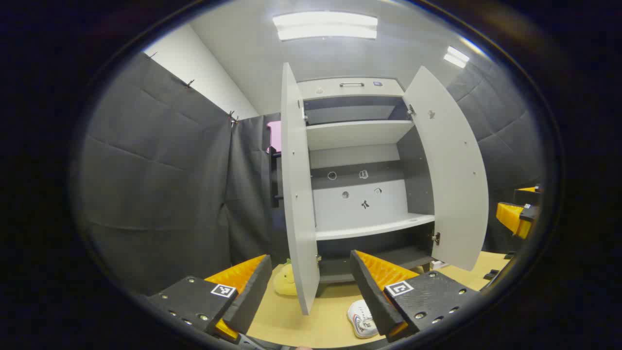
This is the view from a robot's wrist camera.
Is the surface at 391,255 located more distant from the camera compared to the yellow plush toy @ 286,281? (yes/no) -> yes
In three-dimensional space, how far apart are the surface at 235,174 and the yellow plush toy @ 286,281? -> 746 millimetres
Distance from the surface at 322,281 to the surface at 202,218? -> 754 millimetres
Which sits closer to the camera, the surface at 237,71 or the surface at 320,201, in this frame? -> the surface at 320,201
